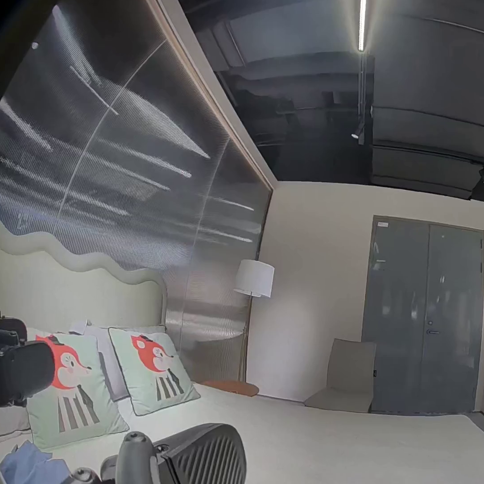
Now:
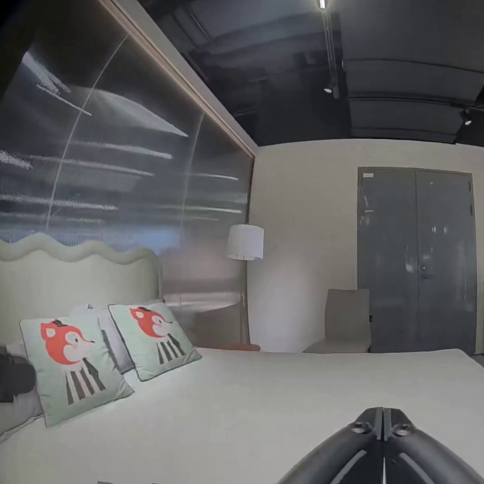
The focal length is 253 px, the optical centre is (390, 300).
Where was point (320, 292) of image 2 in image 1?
[323, 337]
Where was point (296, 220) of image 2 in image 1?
[307, 260]
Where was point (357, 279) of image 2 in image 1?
[362, 325]
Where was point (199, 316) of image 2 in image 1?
[200, 344]
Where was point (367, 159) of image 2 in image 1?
[383, 208]
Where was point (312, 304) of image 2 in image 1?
[314, 347]
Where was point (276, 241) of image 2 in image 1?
[285, 279]
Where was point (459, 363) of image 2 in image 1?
[463, 431]
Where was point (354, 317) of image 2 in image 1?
[358, 370]
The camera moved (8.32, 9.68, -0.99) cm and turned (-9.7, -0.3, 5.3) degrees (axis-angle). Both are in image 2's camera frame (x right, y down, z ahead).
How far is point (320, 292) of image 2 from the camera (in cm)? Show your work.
Match in image 1: (323, 337)
Lens distortion: small
Corrected for the turn = (323, 337) rotated by (9.7, 0.3, -5.3) degrees = (327, 300)
Shift in y = 300 - 292 = 8 px, too small to triangulate
Depth by eye ≈ 284.2 cm
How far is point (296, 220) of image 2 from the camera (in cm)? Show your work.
Match in image 1: (307, 260)
Lens distortion: too large to triangulate
Depth by eye ≈ 278.0 cm
